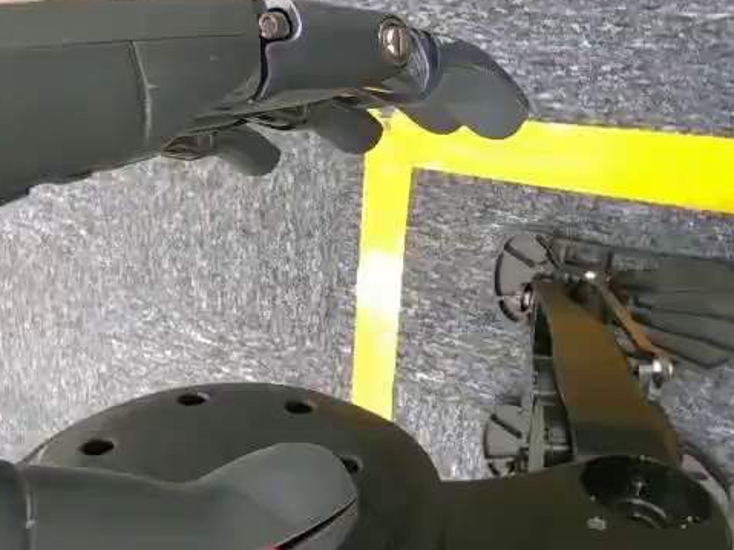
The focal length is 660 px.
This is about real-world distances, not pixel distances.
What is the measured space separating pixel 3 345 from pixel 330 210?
40.38 inches

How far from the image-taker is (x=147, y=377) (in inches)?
45.73

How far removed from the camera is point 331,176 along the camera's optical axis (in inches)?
32.55

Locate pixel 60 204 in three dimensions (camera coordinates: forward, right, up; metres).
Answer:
(1.211, -0.571, 0.131)

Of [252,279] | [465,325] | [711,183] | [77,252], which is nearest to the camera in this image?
[711,183]

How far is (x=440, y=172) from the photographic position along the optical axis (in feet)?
2.39

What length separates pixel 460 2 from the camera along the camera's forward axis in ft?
2.21

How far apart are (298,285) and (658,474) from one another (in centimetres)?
66.5

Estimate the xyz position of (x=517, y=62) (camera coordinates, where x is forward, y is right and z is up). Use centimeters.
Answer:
(65.2, 14.8, 21.0)

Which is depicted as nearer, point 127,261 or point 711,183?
point 711,183

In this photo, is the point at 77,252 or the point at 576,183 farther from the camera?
the point at 77,252

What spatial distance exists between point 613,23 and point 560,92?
0.07 metres

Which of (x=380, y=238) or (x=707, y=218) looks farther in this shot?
(x=380, y=238)

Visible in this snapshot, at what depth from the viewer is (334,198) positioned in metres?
0.83

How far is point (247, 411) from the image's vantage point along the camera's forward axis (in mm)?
195

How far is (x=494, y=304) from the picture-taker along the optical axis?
0.73 m

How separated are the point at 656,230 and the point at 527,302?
0.14 metres

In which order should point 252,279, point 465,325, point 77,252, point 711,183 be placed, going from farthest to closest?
1. point 77,252
2. point 252,279
3. point 465,325
4. point 711,183

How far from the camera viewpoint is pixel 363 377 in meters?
0.86

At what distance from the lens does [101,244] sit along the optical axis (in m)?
1.16

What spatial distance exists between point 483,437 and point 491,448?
16 millimetres

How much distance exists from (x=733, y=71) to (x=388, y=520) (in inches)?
21.34

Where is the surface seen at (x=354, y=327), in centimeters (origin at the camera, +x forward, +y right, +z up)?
(85.8, -1.7, -6.8)
